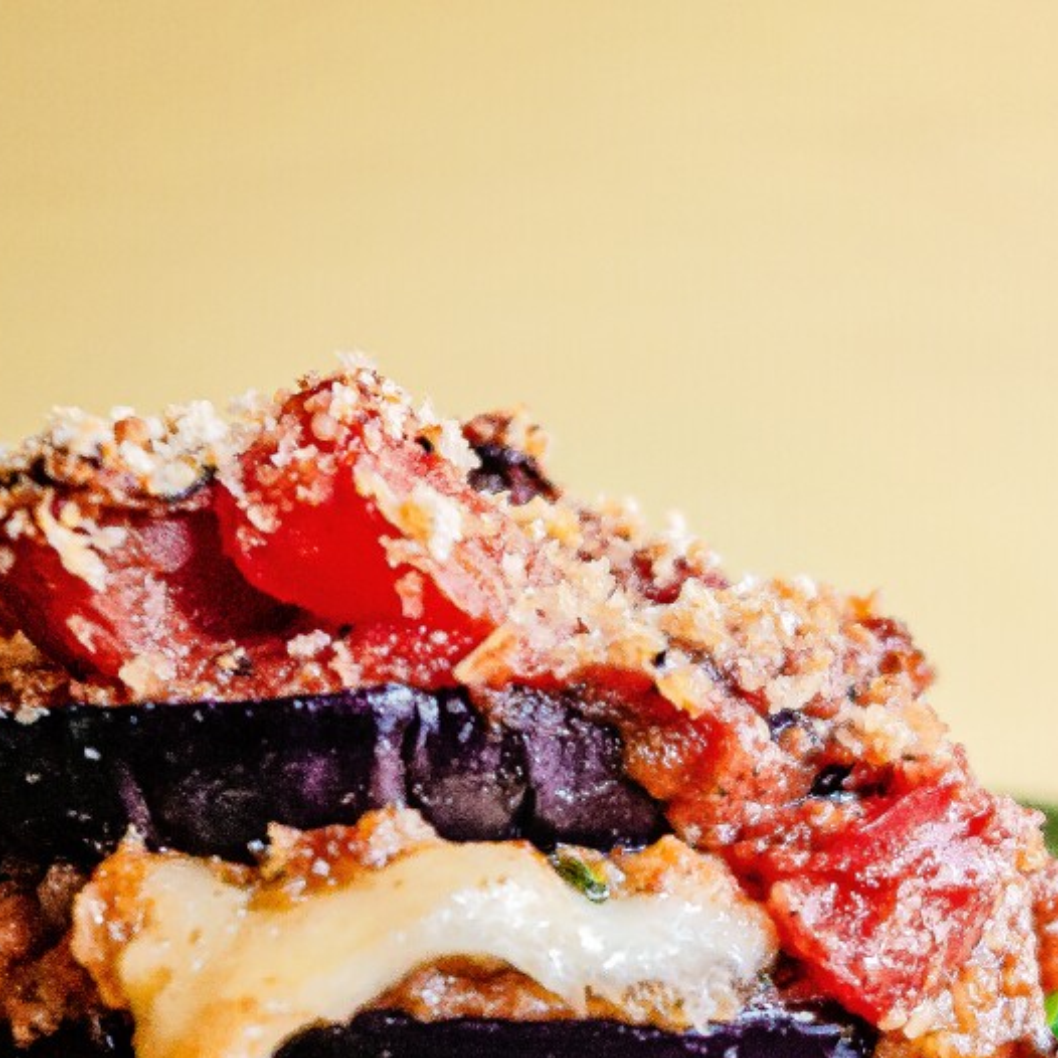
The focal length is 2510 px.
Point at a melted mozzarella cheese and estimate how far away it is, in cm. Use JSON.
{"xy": [363, 948], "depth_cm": 18.2}
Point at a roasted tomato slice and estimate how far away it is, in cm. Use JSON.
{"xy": [121, 590], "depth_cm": 18.5}
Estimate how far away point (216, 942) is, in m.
0.183
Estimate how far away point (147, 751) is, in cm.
18.5
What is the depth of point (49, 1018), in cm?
19.0
